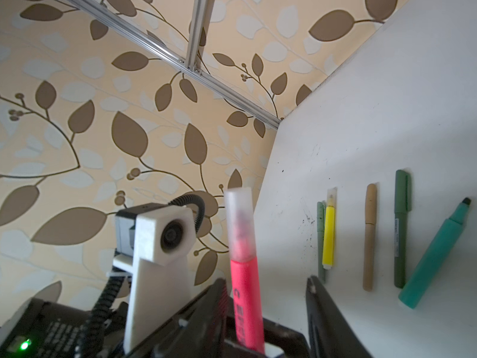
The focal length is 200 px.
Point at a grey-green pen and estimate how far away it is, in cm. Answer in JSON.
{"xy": [320, 235], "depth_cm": 36.2}
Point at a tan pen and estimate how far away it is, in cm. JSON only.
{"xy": [369, 244], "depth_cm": 27.9}
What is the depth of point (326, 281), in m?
0.320
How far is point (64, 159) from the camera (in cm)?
56.3
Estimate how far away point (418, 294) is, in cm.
20.7
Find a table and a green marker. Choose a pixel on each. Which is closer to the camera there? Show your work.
Table: pixel (407, 108), depth ~ 31.4 cm
Green marker: pixel (435, 253), depth ~ 20.7 cm
Compare the depths: 20.7 < 31.4
Closer to the camera: green marker
